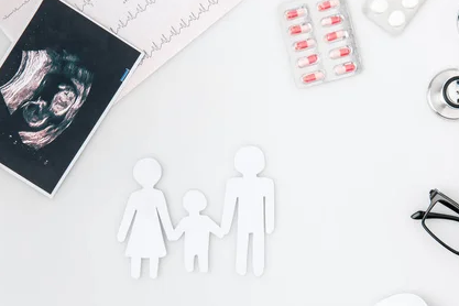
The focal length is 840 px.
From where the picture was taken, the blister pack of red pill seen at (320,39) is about 715 mm away.
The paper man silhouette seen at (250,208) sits 722 mm from the camera.
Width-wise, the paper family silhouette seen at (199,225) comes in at 136 mm.
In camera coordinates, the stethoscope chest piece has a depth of 704 mm.
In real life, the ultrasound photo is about 144 mm long.
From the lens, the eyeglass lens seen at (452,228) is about 725 mm away.
